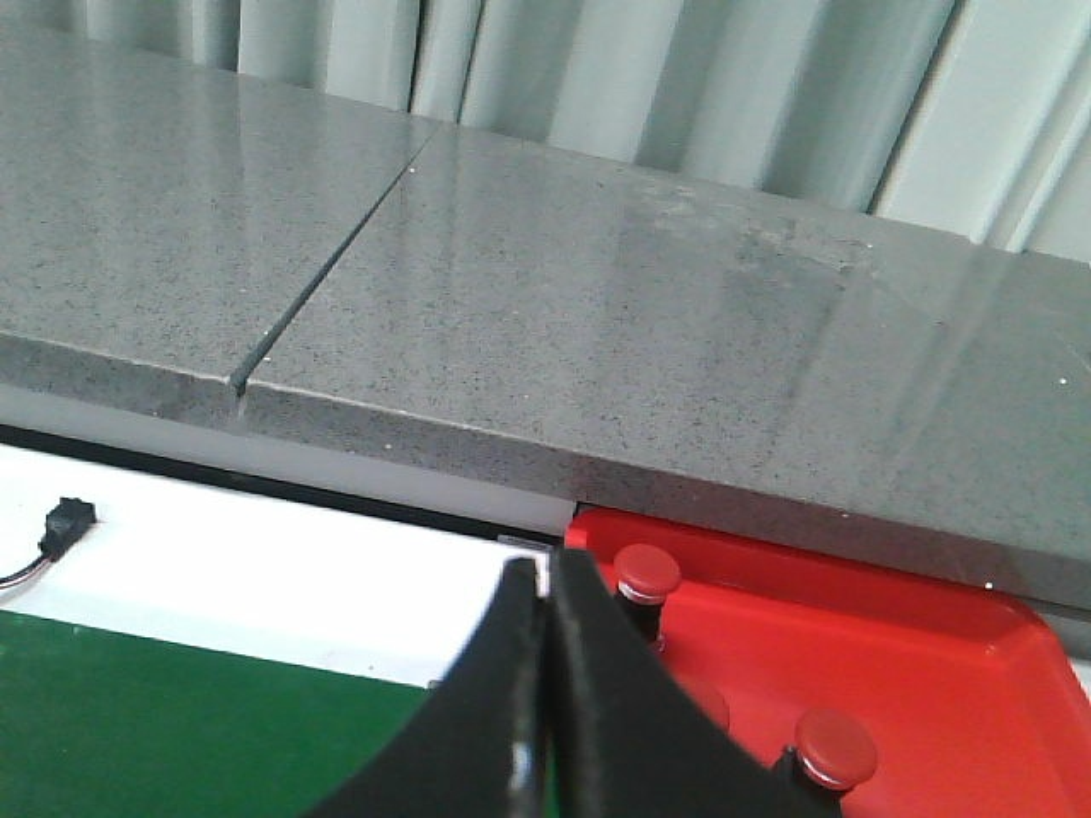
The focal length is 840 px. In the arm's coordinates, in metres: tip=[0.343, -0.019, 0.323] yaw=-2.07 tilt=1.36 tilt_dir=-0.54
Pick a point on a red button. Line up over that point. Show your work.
Red button: at (839, 757)
Spot straight below the gripper: below the picture
Gap right in the picture ≈ 0.171 m
Gap up in the picture ≈ 0.156 m
Picture right, in the arm's axes = (cos(yaw), sin(yaw)) = (cos(-2.07), sin(-2.07)) = (-0.479, -0.878)
Picture up, in the arm's axes = (-sin(yaw), cos(yaw)) = (0.878, -0.479)
Move = gap right × picture right + gap up × picture up = 0.171 × (-0.479, -0.878) + 0.156 × (0.878, -0.479) = (0.055, -0.225) m
Target = tip + move = (0.343, -0.019) + (0.055, -0.225) = (0.398, -0.244) m
Distance to move = √(0.055² + (-0.225)²) = 0.232 m
Already lined up (within 0.02 m)? 0.232 ≥ 0.02, so no
